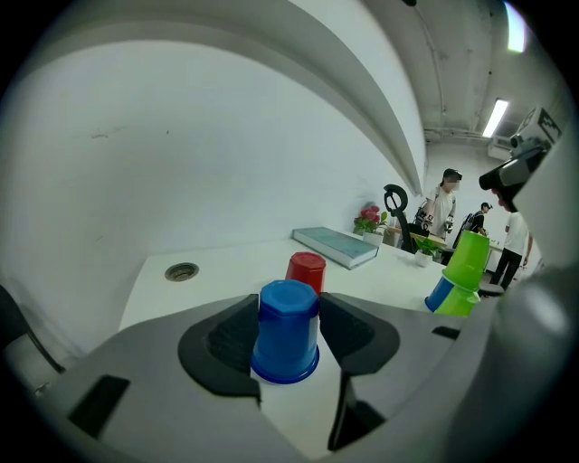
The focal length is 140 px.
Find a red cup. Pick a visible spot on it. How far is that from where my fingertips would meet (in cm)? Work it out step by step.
Where the fingertips would meet: at (297, 291), depth ≈ 11.0 cm
Red cup: at (306, 268), depth ≈ 16.2 cm
Forward = object depth - fingertip depth = 16.2 - 11.0 = 5.2 cm
Right of the fingertips ≈ 1.4 cm
Down from the fingertips ≈ -0.6 cm
Straight-line distance = √(forward² + right² + down²) = √(5.2² + 1.4² + (-0.6)²) = 5.4 cm
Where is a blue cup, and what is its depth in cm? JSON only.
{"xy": [286, 354], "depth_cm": 7.7}
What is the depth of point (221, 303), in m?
0.071
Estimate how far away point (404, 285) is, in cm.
24.9
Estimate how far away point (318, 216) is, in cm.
56.5
